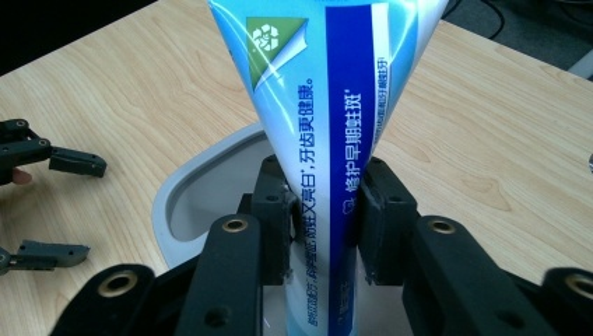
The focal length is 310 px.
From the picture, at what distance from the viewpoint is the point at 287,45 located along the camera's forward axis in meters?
0.06

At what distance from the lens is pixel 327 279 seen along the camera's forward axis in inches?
3.39

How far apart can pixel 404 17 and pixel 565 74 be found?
336mm

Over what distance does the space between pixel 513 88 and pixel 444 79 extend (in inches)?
2.48

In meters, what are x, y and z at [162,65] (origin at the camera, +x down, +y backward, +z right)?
(-0.120, -0.354, -0.156)

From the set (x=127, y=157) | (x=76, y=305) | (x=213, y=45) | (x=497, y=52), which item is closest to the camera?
(x=76, y=305)

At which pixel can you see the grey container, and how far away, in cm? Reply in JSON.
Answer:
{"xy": [203, 184], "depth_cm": 13.8}

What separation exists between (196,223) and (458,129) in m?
0.24

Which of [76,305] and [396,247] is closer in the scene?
[76,305]

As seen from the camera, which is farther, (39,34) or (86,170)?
(39,34)

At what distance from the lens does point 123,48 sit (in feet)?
1.25

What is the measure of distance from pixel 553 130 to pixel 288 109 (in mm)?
293

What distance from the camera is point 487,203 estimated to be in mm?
228

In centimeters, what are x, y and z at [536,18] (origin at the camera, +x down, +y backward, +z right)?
(-66.4, -134.6, 107.2)

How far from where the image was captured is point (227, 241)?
67 mm

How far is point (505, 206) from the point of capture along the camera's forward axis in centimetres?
22.5

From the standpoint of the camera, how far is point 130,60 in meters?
0.37

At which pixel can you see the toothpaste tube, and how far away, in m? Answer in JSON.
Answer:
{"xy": [329, 105], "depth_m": 0.065}

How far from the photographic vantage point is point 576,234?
0.687 feet
